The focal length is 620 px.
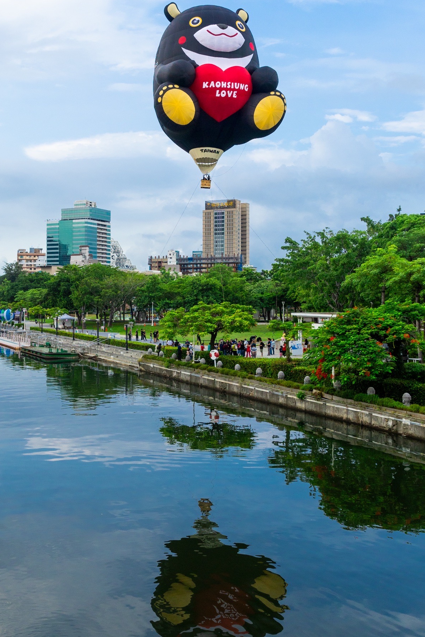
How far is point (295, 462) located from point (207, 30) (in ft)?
102

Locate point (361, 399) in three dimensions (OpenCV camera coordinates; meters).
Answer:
(8.19, 4.46, 34.29)

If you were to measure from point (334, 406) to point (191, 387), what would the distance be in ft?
53.6

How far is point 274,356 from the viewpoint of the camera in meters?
54.1

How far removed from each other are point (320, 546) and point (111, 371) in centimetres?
4440

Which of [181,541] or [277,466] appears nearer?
[181,541]

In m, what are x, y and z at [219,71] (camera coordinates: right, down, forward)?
(0.46, -16.79, 42.90)

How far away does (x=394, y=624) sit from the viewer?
13.8 metres

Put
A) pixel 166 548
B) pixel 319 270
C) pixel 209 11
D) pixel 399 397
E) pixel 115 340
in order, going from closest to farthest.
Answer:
pixel 166 548
pixel 399 397
pixel 209 11
pixel 319 270
pixel 115 340

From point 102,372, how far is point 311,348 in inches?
1088

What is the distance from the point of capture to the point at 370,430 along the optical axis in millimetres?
32616

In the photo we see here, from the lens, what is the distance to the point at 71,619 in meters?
13.6

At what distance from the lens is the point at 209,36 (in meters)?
43.4

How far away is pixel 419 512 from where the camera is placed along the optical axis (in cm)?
2166

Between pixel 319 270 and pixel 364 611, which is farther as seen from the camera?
pixel 319 270

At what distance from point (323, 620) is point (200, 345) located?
45950 millimetres

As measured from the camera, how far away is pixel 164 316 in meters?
54.3

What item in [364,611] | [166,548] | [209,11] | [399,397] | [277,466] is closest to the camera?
[364,611]

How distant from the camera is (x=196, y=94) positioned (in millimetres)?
43049

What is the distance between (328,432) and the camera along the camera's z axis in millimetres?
34171

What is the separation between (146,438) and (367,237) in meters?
39.8

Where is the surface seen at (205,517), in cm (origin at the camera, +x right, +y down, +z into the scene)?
(-22, 664, 2046)

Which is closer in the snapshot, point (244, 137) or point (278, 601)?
point (278, 601)
